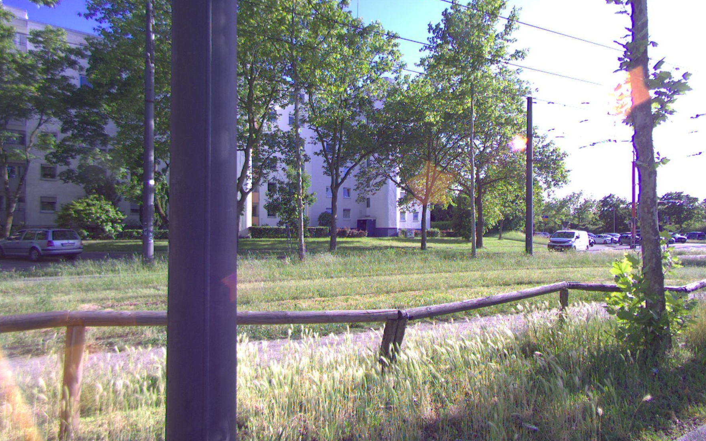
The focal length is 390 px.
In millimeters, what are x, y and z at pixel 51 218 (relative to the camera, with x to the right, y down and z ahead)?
(-26866, -188, 35299)

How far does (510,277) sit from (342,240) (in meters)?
25.7

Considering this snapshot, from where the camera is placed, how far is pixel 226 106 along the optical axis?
6.41 feet

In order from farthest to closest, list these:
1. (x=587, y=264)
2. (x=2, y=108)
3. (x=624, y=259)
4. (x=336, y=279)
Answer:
(x=2, y=108) → (x=587, y=264) → (x=336, y=279) → (x=624, y=259)

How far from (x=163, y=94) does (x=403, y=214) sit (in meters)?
57.9

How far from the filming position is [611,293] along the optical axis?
4688 millimetres

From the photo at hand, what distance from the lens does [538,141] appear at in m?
32.7

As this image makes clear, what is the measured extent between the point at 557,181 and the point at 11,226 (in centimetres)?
4327

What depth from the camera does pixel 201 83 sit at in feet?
5.99

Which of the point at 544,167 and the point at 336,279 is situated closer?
the point at 336,279

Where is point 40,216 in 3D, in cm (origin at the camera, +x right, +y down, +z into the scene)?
(-2748, -35, 3487)

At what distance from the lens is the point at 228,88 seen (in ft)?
6.43

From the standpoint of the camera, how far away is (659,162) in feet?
13.9

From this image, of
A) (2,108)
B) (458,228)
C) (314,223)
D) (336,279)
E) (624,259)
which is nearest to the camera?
(624,259)

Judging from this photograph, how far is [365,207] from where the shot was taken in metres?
54.6

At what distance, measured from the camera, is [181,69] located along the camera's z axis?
71.8 inches

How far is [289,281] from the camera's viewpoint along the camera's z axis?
29.1 ft

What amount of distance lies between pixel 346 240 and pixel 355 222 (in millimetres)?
18224

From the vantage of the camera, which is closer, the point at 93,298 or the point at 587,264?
the point at 93,298

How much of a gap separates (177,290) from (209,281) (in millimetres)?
1818

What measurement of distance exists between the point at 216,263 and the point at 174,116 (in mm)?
12334

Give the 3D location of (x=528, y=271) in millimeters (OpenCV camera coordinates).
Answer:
(5271, 1494, 11721)

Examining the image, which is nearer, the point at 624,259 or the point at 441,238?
the point at 624,259
